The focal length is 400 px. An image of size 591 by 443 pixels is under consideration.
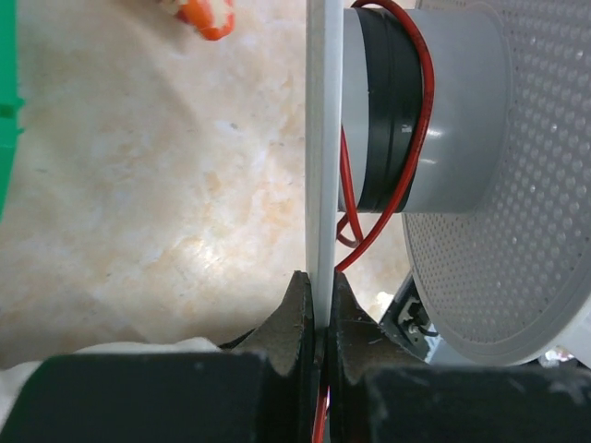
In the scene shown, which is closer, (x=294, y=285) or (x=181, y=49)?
(x=294, y=285)

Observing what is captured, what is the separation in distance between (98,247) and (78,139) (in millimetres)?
79

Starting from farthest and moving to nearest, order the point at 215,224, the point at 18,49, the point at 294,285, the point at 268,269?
the point at 268,269 > the point at 215,224 > the point at 18,49 > the point at 294,285

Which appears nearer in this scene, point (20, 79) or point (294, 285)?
point (294, 285)

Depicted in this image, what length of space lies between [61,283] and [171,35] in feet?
0.694

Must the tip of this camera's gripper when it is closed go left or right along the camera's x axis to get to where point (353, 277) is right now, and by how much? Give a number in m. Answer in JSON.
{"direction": "right", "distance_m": 0.060}

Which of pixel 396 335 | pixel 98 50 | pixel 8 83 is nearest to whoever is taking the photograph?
pixel 8 83

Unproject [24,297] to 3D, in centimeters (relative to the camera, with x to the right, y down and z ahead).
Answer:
(-17.8, 5.0, 27.3)

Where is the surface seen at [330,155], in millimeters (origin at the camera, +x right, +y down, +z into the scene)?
(7, -13, 77)

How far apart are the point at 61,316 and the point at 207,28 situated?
9.24 inches

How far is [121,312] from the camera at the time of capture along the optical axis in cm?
31.1

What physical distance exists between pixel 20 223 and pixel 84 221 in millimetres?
37

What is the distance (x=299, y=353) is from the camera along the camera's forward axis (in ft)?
0.231

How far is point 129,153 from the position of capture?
1.033ft

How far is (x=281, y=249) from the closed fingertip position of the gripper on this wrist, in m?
0.260

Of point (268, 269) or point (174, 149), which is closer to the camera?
point (174, 149)

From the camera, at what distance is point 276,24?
402 millimetres

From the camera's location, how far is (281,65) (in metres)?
0.407

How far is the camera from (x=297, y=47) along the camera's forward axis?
420 millimetres

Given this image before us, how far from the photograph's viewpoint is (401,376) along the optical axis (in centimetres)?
3.3

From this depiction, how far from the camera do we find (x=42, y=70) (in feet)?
0.914

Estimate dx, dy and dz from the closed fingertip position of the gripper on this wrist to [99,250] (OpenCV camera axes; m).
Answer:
(-0.153, 0.002, 0.152)

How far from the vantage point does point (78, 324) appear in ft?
0.960

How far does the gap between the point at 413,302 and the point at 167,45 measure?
16.40 inches

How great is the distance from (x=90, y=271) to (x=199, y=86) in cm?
17.5

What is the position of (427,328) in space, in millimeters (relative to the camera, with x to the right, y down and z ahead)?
(181, 146, 535)

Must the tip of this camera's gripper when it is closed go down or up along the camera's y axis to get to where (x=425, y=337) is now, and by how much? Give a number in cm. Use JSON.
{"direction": "down", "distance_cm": 14.1}
